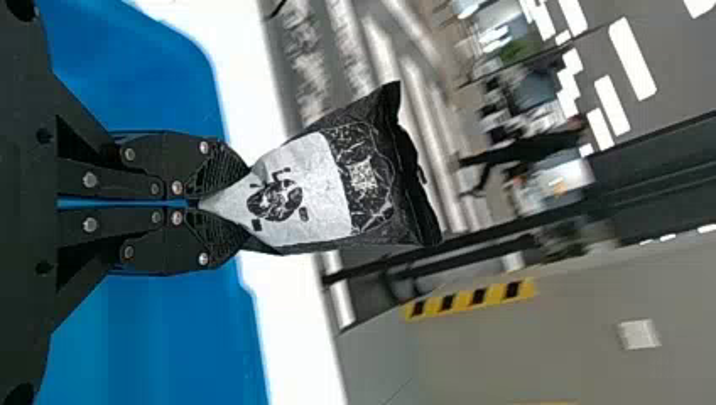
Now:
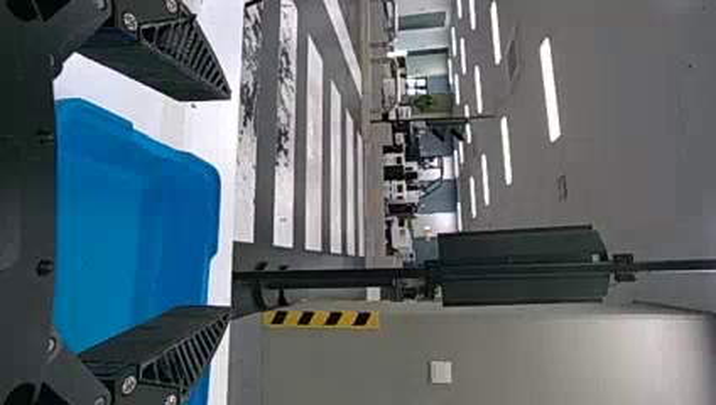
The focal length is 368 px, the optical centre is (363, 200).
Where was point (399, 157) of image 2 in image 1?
[499, 117]
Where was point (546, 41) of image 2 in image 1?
out of view
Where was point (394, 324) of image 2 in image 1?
[553, 288]
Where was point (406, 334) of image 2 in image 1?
[574, 297]
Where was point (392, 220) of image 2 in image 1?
[512, 184]
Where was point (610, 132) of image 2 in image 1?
out of view
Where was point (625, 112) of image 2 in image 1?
out of view
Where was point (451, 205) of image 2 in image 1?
[577, 147]
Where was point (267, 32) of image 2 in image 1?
[321, 23]
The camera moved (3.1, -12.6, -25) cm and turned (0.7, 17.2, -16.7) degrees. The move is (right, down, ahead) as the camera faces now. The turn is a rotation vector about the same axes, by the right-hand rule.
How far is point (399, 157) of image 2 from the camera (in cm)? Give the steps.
Match in image 1: (499, 117)
Lens distortion: small
Without the rotation = (499, 117) rotated by (-0.7, -17.2, 16.7) degrees = (400, 151)
Shift in y = 151 - 157 = -6 px, too small to triangulate
Depth: about 836.3 cm
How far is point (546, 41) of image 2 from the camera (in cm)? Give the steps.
Match in image 1: out of view, so can't triangulate
Depth: about 442.9 cm
